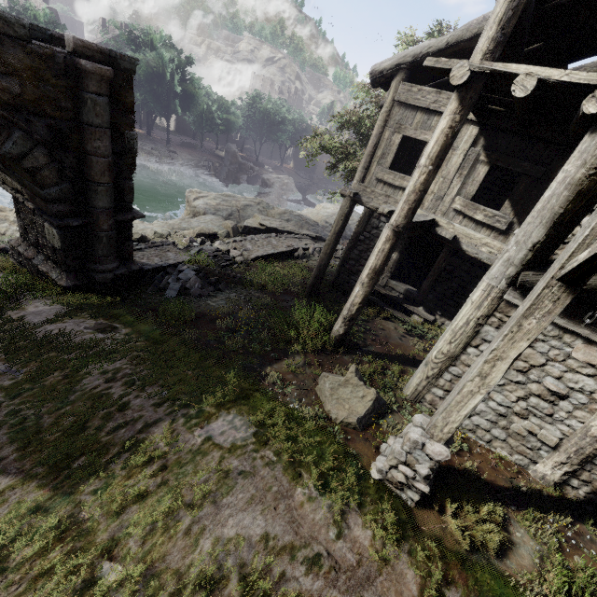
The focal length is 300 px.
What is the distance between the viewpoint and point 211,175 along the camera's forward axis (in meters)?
42.7

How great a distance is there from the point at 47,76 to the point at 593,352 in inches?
438

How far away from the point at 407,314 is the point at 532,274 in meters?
6.92

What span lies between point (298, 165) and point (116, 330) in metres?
73.6

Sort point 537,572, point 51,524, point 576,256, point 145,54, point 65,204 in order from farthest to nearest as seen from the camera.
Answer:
point 145,54 → point 65,204 → point 537,572 → point 51,524 → point 576,256

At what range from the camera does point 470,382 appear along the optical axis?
383cm

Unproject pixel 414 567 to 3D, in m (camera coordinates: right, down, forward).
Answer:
(1.45, 3.37, 3.74)

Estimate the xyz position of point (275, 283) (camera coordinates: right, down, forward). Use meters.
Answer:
(-0.84, -0.56, 10.92)

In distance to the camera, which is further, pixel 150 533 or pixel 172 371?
pixel 172 371

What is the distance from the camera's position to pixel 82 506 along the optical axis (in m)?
3.50

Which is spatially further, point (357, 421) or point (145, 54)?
point (145, 54)

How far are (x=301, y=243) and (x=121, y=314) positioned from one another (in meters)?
12.9

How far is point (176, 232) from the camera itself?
53.7 feet

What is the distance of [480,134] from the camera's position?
715 cm

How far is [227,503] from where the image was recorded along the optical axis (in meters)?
3.92

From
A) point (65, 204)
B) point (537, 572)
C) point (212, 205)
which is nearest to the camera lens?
point (537, 572)

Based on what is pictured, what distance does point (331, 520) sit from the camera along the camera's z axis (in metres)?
3.98

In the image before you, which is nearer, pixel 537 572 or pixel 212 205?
pixel 537 572

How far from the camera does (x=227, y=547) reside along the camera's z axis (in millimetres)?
3520

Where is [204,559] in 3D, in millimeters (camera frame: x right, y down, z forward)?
(-1062, 2955, 3383)

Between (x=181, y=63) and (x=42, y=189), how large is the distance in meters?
43.9

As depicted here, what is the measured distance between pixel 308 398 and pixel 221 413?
1.85 m

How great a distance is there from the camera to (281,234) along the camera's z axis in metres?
18.8
